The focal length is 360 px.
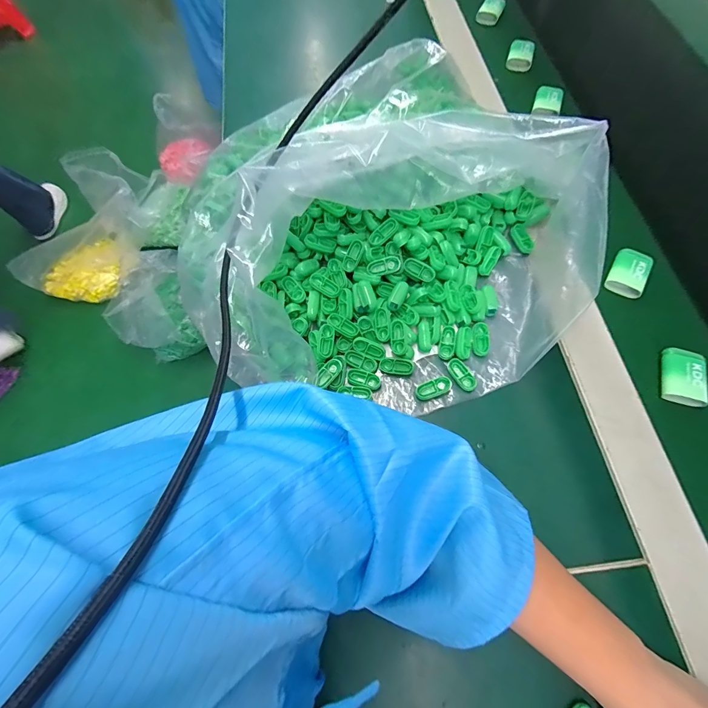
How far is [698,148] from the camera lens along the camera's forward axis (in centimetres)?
60.5

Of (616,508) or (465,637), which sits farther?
(616,508)

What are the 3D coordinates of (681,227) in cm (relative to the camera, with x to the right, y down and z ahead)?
(58.2, -22.5, 63.2)

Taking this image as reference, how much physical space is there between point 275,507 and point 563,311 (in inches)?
11.55

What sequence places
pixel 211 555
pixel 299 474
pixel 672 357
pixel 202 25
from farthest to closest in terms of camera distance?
pixel 202 25
pixel 672 357
pixel 299 474
pixel 211 555

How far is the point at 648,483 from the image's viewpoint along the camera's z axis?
0.29 m

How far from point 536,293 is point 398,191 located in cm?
17.5

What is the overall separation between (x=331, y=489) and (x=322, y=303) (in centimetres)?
21.6

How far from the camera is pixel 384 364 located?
0.35m

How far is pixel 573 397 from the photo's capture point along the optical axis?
33.8cm

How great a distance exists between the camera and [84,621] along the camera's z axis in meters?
0.10

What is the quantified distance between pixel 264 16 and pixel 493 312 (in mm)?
1261

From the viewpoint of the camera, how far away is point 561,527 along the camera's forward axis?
0.34m

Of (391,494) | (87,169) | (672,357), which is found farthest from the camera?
(87,169)

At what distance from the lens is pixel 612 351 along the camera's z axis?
345 millimetres

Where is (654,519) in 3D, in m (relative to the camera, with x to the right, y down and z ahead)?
(0.240, 0.132, 0.284)

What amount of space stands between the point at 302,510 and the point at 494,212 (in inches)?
14.90

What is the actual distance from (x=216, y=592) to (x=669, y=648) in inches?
13.27

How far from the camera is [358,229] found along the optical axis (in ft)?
1.23

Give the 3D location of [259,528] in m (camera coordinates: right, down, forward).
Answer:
(-0.040, 0.074, 0.151)

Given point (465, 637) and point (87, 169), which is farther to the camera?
point (87, 169)

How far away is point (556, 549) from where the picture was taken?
0.34 metres

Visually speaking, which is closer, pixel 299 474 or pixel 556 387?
pixel 299 474
